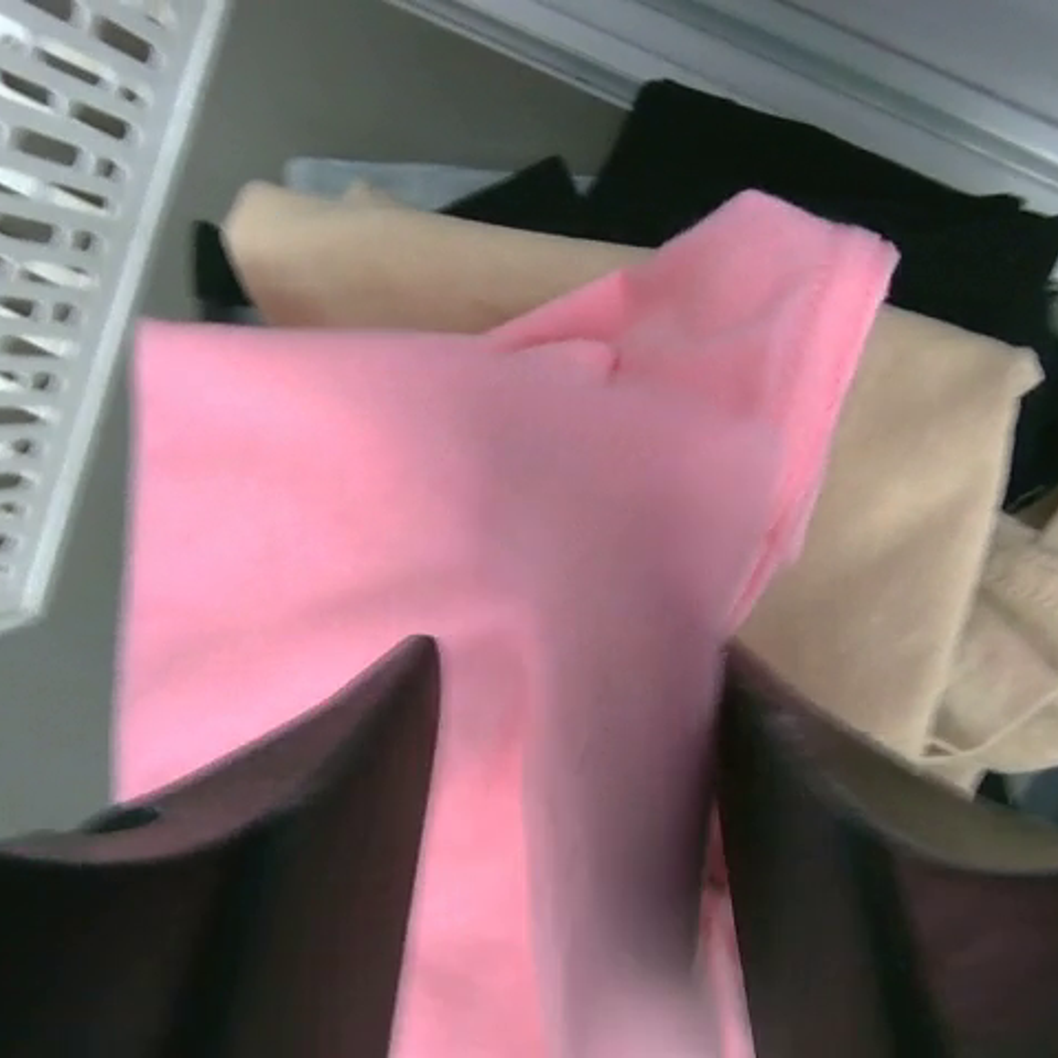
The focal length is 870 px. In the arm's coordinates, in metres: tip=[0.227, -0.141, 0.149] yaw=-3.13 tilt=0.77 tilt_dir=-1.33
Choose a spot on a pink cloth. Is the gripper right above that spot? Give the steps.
Pink cloth: pixel (565, 494)
Going straight down, the gripper lands at: (571, 653)
Offset right in the image ≈ -0.003 m
Offset up in the image ≈ 0.027 m
Image right, in the arm's axes = (cos(yaw), sin(yaw)) = (cos(-3.13), sin(-3.13)) = (-1.000, -0.012)
Image up, in the arm's axes = (-sin(yaw), cos(yaw)) = (0.012, -1.000)
Move = offset right × image right + offset up × image up = -0.003 × (-1.000, -0.012) + 0.027 × (0.012, -1.000) = (0.003, -0.027) m
New position = tip + move = (0.227, -0.141) + (0.003, -0.027) = (0.230, -0.168) m
Length of the move = √(0.003² + (-0.027)²) = 0.027 m
Lined up (within 0.02 m)? 0.027 ≥ 0.02, so no
